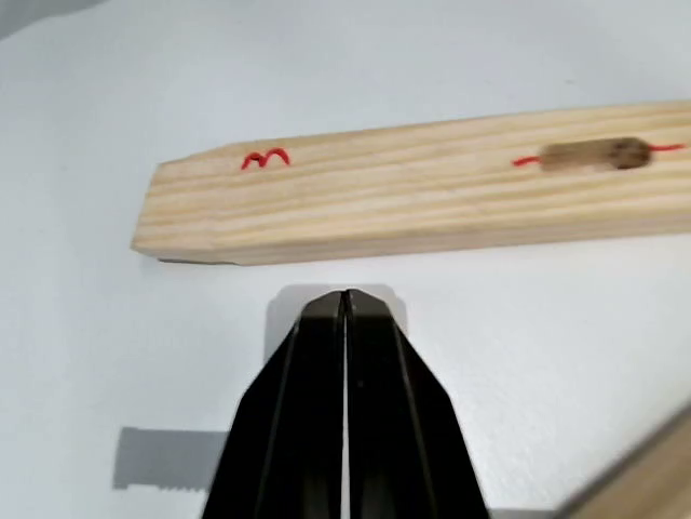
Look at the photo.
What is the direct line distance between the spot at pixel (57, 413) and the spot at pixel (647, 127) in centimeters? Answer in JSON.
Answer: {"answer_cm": 22.5}
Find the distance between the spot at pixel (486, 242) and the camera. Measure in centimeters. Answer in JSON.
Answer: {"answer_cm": 11.5}
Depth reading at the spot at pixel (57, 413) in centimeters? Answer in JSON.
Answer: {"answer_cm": 11.2}
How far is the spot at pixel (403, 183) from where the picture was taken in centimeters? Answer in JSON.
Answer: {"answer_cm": 11.2}
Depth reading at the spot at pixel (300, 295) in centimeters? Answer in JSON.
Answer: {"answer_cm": 12.1}
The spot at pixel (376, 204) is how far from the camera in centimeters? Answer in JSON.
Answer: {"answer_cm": 11.1}
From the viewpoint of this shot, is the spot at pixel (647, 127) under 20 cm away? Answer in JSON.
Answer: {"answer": true}
